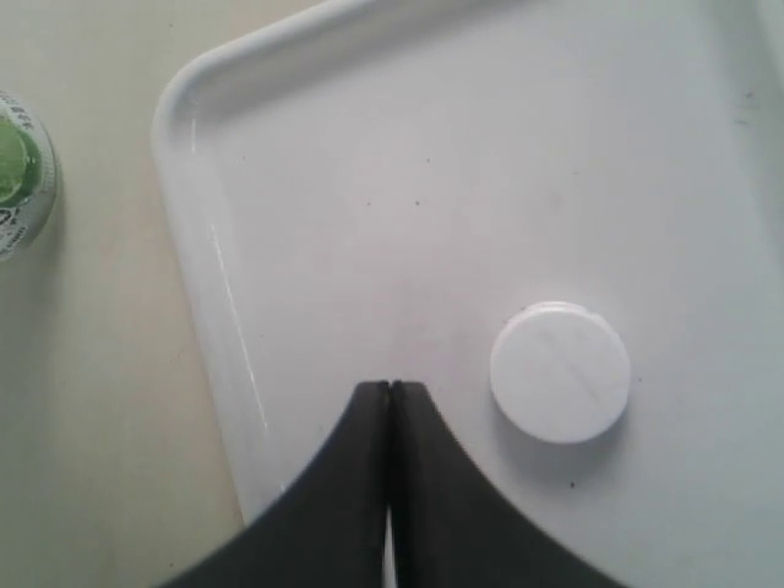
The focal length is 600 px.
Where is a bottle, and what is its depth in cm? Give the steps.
Pixel: (28, 168)
Edges: (28, 109), (28, 244)
Span in pixels = 244 − 109 = 135 px
Physical span ≈ 4.8 cm
Depth = focal length × physical span / span in pixels = 600 × 4.8 / 135 = 21.3 cm
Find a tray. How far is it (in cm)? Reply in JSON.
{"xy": [396, 174], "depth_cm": 19.7}
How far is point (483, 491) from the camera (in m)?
0.079
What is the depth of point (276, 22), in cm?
20.3
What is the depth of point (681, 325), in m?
0.176
